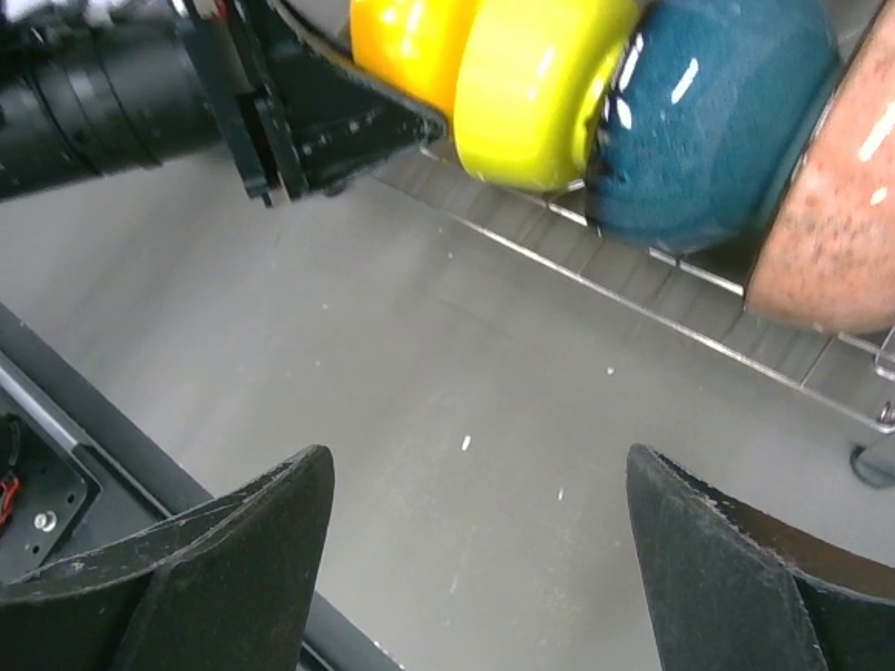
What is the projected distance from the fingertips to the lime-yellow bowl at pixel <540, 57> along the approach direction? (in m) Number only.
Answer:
0.174
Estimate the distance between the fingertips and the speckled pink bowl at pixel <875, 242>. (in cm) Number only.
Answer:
13.0
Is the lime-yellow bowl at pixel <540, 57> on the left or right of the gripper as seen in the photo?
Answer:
right
